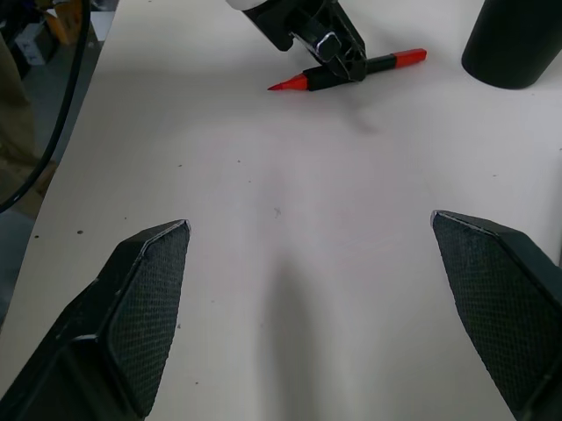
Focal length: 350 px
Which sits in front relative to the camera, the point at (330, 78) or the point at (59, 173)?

The point at (59, 173)

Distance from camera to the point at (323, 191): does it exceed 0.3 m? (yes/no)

No

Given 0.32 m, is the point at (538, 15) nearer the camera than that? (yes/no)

Yes

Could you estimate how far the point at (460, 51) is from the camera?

0.283 m

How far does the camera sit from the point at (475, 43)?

0.249 m

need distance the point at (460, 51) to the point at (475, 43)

0.035 m

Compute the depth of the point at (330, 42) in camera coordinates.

0.198 m

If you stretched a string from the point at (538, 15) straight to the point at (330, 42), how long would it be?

0.134 m

